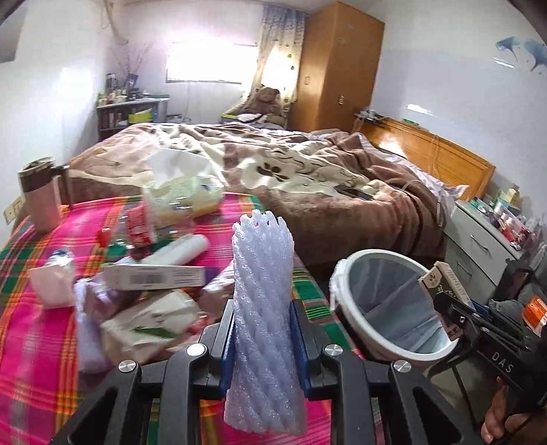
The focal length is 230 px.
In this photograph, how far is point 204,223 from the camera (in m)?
0.391

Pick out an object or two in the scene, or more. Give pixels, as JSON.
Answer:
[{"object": "plaid cloth", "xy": [25, 358]}, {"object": "pale lilac-white foam net", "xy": [263, 313]}]

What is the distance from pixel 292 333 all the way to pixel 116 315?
0.159 metres

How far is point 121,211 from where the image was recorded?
37.8 centimetres

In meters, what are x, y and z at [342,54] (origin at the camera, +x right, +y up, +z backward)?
(0.650, 1.594, -1.668)

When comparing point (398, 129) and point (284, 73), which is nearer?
point (398, 129)

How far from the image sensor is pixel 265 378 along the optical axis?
7.4 centimetres

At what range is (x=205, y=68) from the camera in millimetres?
2145

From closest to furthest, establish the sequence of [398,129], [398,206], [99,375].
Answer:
[99,375] → [398,206] → [398,129]

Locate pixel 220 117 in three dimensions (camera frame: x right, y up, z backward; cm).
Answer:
(-61.6, 125.9, -248.4)

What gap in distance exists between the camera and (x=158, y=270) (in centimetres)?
18.6

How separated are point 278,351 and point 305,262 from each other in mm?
592

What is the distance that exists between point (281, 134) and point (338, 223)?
124.1 centimetres

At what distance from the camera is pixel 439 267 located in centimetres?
17.2

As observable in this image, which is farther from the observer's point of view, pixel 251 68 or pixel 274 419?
pixel 251 68

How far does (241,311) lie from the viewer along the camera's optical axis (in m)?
0.097

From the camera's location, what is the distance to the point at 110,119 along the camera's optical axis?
5.901ft

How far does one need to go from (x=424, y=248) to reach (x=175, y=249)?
38.30 inches
